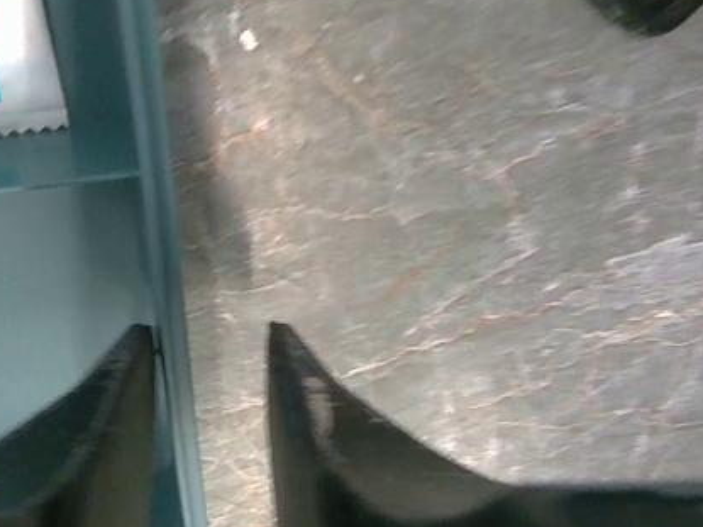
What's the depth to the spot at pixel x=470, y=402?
7.9 in

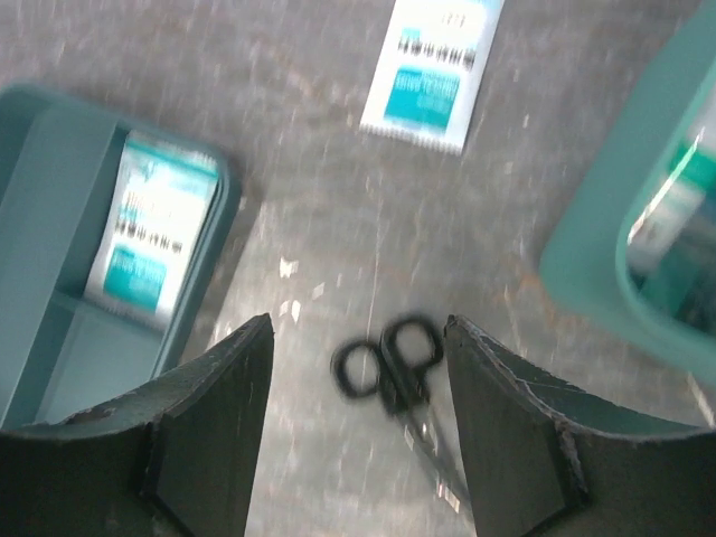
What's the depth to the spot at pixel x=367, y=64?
10.9 in

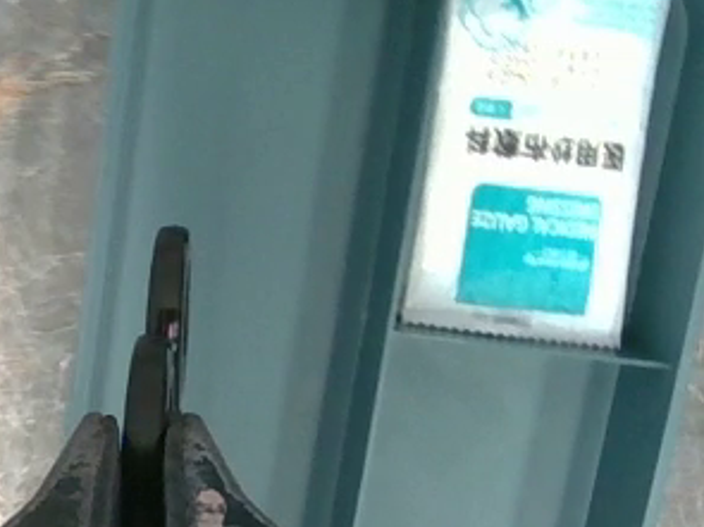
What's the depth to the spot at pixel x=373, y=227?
11.3 in

